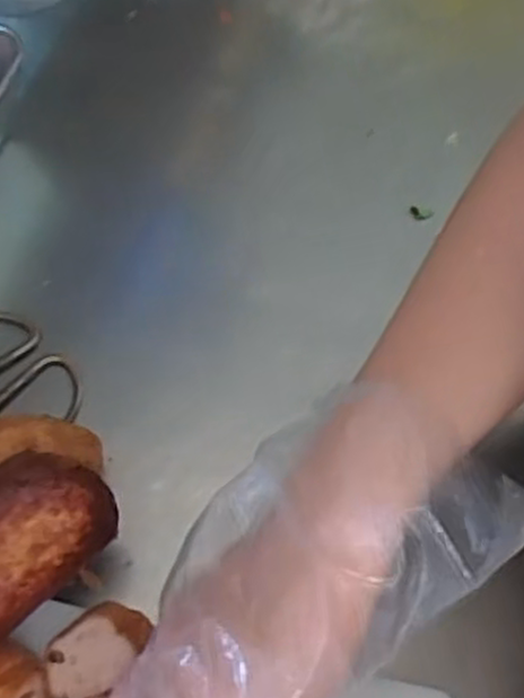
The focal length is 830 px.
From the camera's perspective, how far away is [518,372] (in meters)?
0.326

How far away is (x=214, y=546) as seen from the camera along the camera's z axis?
0.348 metres

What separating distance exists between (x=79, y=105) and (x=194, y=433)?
282 millimetres

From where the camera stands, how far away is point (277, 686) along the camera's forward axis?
30.9 centimetres

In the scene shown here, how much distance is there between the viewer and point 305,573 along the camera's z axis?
0.311 meters

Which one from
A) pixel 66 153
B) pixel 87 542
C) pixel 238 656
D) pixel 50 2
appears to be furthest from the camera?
pixel 50 2

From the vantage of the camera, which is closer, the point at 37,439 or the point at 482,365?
the point at 482,365

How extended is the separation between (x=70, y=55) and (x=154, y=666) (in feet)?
1.463

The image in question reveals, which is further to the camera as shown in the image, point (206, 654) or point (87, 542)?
point (87, 542)

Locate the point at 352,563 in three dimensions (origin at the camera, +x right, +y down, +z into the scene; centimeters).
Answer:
(3.3, 7.8, 30.9)

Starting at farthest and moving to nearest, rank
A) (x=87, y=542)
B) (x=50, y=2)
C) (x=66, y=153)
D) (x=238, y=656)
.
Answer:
(x=50, y=2) → (x=66, y=153) → (x=87, y=542) → (x=238, y=656)

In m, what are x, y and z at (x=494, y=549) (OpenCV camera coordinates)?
(0.088, 0.075, 0.317)

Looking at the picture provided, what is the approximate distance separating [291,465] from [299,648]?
70mm

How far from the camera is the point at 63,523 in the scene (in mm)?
362

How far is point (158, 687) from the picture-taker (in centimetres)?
32.4

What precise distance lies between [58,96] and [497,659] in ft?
1.535

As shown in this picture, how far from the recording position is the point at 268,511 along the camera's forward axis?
341 mm

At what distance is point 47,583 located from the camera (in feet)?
1.195

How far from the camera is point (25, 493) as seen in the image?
14.04 inches

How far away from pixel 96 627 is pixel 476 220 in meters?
0.249

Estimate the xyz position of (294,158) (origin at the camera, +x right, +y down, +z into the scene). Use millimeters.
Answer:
(24, -139, 596)

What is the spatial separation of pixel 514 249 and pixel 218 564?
0.172 m

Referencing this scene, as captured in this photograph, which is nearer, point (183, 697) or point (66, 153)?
point (183, 697)
